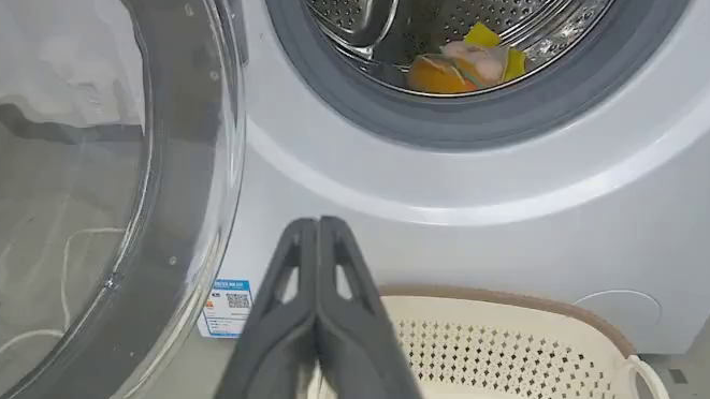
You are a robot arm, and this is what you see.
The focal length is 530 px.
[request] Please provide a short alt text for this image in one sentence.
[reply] A gripper in front of an open washing machine with a cream basket below.
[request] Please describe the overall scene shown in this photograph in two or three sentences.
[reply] A white front-loading washing machine stands with its round, transparent door open to the left, and a few colourful items, including orange, pale pink and yellow ones, lie inside the metal drum. A cream-coloured perforated basket with a brown rim sits below the opening. A dark gripper extends into view from the bottom of the image.
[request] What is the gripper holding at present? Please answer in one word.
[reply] Nothing
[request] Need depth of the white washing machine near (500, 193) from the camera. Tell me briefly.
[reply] Maybe 21.3 in.
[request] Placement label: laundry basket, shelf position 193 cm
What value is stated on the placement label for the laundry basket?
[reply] 193 cm
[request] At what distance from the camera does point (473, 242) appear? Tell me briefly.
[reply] 22.2 in or so.
